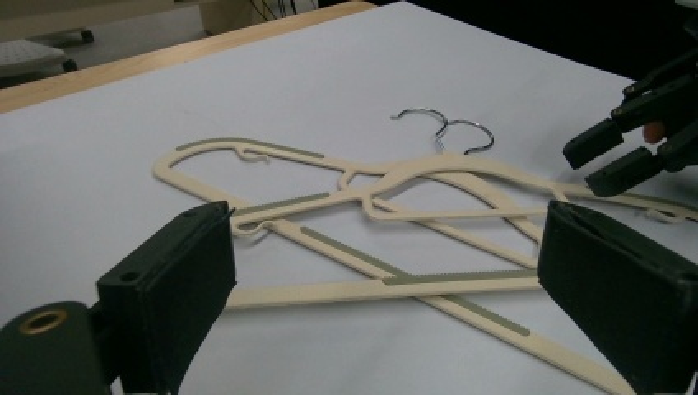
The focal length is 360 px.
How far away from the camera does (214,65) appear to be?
401 millimetres

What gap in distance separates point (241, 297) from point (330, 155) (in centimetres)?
14.1

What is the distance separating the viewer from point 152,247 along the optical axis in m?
0.071

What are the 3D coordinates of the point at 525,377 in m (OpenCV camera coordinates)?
(0.091, 0.092, 0.180)

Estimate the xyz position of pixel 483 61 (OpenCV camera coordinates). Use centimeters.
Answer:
(17.4, -17.3, 45.5)

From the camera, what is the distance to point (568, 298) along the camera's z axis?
8.4cm

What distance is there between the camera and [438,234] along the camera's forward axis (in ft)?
0.803

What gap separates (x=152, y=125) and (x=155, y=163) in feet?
0.189

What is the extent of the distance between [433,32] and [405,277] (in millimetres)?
428

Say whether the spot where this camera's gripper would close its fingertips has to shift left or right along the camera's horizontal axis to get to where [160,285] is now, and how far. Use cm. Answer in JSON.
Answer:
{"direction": "left", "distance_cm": 4.4}

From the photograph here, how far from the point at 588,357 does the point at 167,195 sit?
28.1 cm

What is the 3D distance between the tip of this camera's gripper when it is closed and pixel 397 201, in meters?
0.156

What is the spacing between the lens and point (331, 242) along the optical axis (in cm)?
23.2

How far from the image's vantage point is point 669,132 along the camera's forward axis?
266 mm

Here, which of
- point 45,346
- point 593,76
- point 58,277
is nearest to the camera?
point 45,346

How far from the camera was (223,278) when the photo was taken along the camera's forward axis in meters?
0.087

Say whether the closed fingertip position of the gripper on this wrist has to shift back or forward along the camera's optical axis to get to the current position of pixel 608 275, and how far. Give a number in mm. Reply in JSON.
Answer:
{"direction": "back", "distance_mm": 40}

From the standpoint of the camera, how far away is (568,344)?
194 millimetres

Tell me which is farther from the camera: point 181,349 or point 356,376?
point 356,376

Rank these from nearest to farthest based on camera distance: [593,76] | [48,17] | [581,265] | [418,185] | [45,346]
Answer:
[45,346] < [581,265] < [418,185] < [593,76] < [48,17]

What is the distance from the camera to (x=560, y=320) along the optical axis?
0.671 ft

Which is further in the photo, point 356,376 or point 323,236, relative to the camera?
point 323,236

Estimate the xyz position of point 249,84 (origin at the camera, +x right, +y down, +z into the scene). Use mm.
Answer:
(-103, -118, 374)

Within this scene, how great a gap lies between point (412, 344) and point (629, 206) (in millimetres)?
219

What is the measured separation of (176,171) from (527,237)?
0.854ft

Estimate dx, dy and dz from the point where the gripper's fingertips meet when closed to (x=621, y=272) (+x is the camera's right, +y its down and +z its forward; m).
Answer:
(0.043, 0.008, -0.043)

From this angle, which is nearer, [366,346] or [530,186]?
[366,346]
